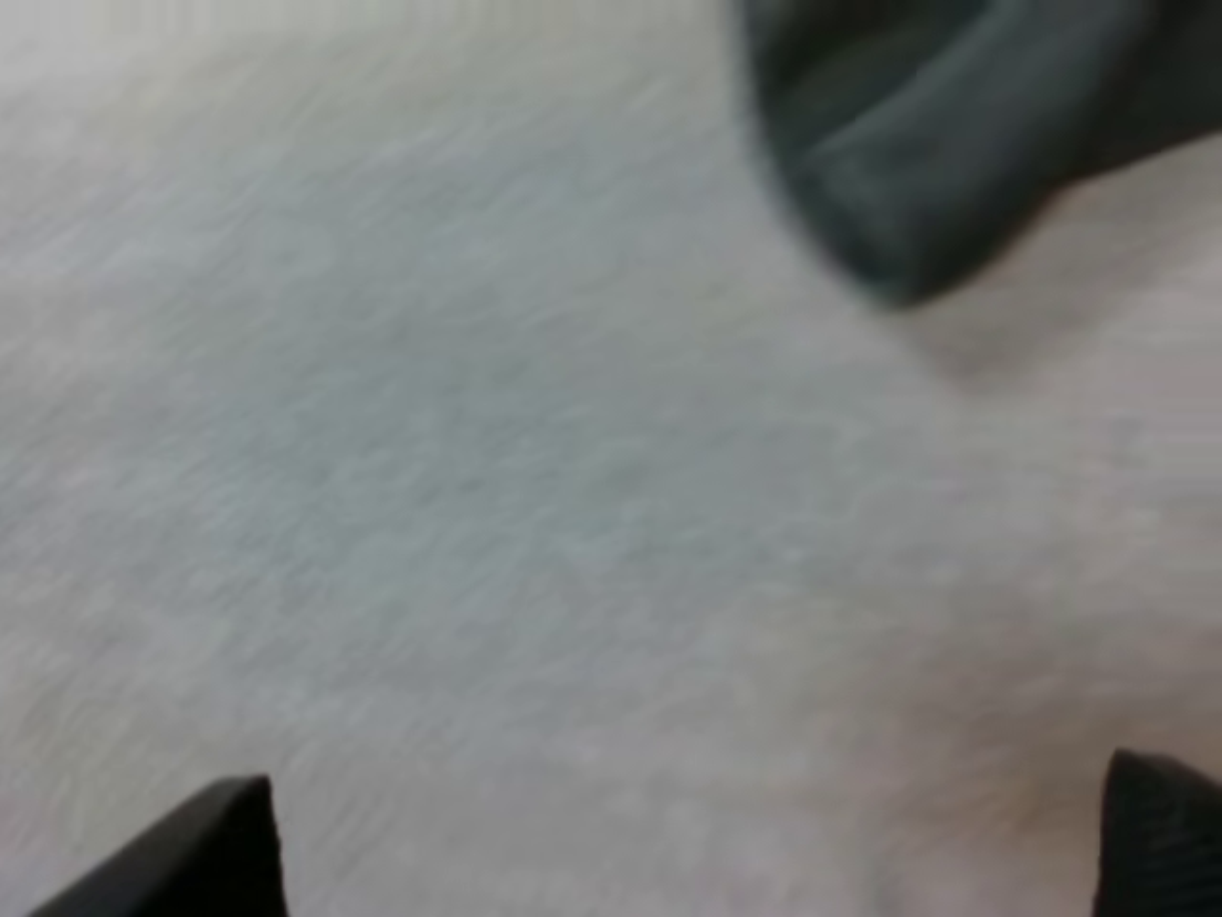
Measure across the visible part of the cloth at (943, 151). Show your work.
Real span ≈ 11.1 cm
Opposite edges: (772, 151), (1158, 151)
Apparent span = 1158 − 772 = 386 px
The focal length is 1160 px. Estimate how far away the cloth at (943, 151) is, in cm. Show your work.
Distance = focal length × real span / apparent span = 1160 × 11.1 / 386 = 33.4 cm
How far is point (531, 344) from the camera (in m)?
0.389
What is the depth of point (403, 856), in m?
0.356
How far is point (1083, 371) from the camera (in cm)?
32.5
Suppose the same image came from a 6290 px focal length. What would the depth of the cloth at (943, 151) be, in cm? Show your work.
Distance = focal length × real span / apparent span = 6290 × 11.1 / 386 = 180.9 cm
